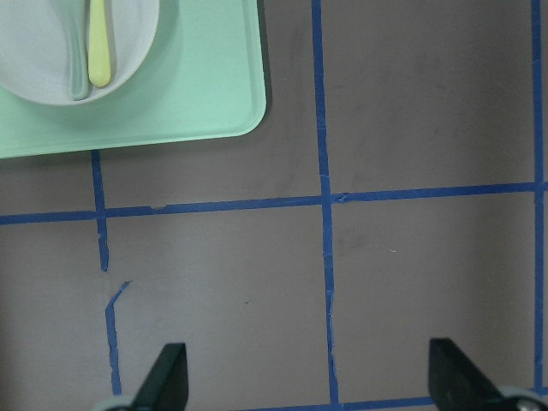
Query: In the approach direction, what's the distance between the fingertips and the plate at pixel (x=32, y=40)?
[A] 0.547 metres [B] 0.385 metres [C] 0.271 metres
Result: [C]
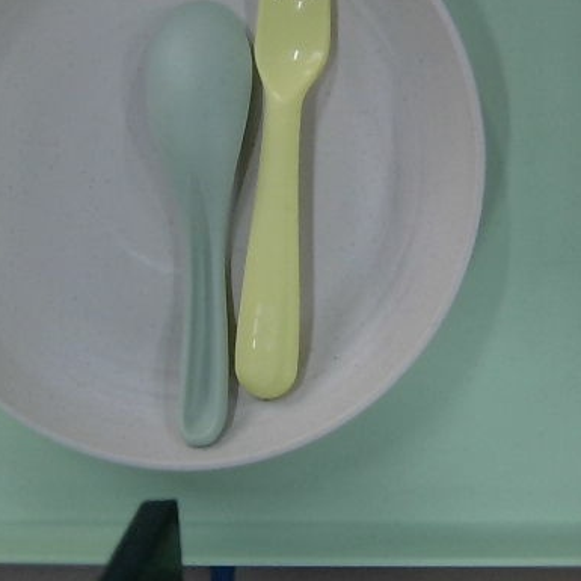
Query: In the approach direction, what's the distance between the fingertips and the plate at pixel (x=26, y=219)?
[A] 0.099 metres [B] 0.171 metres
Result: [A]
